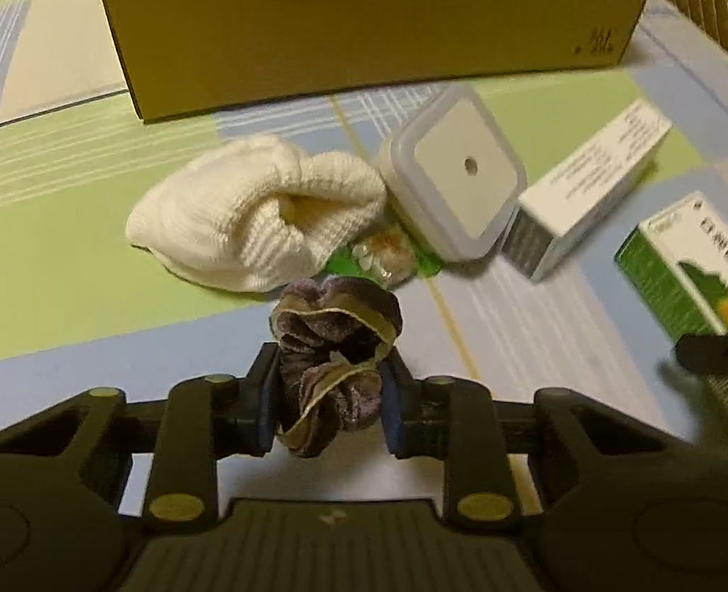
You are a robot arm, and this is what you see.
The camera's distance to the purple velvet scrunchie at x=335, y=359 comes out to 5.3 inches.
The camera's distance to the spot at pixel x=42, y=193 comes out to 9.6 inches.
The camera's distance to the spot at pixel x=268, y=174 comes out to 7.3 inches.
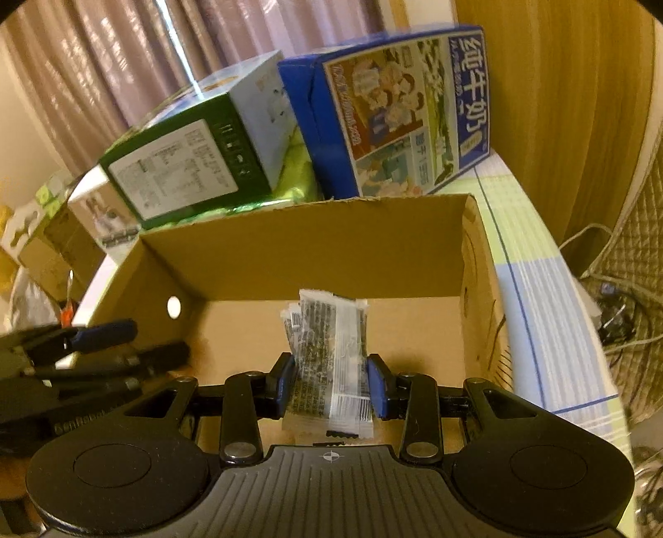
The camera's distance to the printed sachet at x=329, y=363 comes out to 5.5 inches.
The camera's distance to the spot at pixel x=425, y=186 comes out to 15.2 inches.
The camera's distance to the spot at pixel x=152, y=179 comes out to 11.8 inches.
